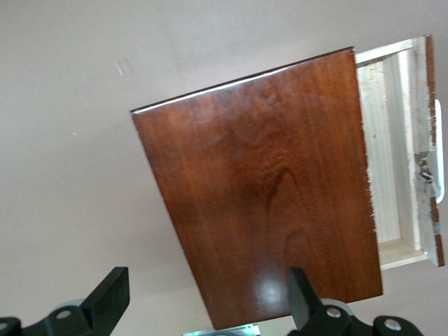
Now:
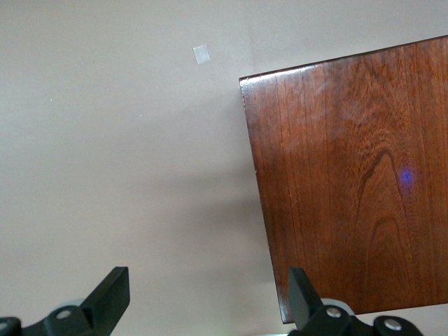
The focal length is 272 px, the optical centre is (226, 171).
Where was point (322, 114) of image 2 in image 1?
[217, 139]
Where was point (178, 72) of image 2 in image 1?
[104, 87]
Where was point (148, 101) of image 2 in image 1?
[79, 118]
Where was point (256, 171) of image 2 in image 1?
[163, 198]
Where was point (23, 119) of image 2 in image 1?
out of view
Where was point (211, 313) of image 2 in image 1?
[174, 311]
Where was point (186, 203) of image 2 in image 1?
[134, 213]
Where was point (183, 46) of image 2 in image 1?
[104, 60]
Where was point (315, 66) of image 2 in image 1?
[202, 93]
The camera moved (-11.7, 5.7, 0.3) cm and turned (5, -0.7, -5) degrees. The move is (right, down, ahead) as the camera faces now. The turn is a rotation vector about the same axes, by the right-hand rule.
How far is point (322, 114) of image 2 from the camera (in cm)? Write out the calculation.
Match in image 1: (217, 139)
Lens distortion: small
With the camera's turn undone = (217, 139) rotated by (-5, 0.7, 5) degrees = (222, 162)
Shift in x = 222 - 322 = -100 px
Pixels from centre = 222 - 226 = -4 px
Depth = (focal length * move right - pixels from centre * move ahead) / shift = (272 * (-11.7) - (-4) * 0.3) / (-100) = (-3182.4 - (-1.2)) / (-100) = -3181.2 / (-100) = 31.8 cm
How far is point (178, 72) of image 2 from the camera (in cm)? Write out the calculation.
Match in image 1: (104, 87)
Lens distortion: small
With the camera's turn undone = (104, 87) rotated by (-5, 0.7, 5) degrees = (117, 103)
Shift in x = 117 - 178 = -61 px
Pixels from centre = 117 - 226 = -109 px
Depth = (focal length * move right - pixels from centre * move ahead) / shift = (272 * (-11.7) - (-109) * 0.3) / (-61) = (-3182.4 - (-32.7)) / (-61) = -3149.7 / (-61) = 51.6 cm
